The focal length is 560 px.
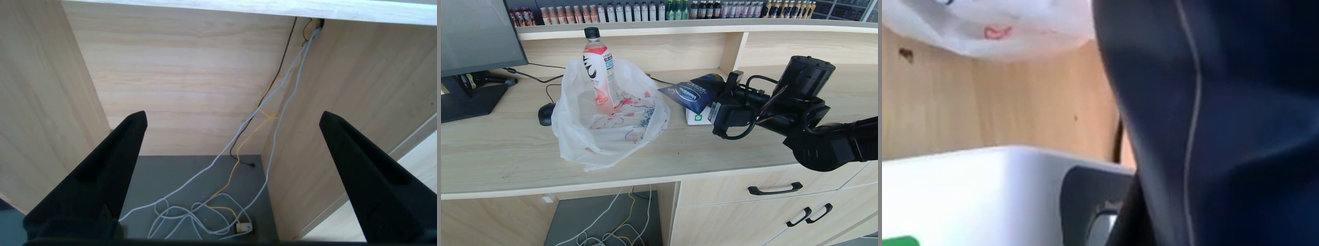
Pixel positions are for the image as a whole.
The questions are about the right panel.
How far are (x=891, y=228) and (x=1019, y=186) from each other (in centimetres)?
2.5

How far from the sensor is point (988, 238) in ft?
0.371

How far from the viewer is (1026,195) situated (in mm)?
116

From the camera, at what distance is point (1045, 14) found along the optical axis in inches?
7.92

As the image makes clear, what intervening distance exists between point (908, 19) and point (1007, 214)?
7.4cm

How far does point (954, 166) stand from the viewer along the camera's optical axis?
118 mm

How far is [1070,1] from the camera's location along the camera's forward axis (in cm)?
21.1

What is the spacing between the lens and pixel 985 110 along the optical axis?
0.717ft

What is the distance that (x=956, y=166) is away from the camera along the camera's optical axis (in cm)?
11.8

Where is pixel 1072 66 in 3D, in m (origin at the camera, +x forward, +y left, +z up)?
(0.328, 0.015, 0.032)

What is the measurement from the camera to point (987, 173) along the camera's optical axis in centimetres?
11.6

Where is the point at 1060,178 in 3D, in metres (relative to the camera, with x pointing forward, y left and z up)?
(0.123, 0.008, -0.012)

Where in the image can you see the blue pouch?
(1255,55)

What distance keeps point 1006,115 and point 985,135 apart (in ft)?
0.067
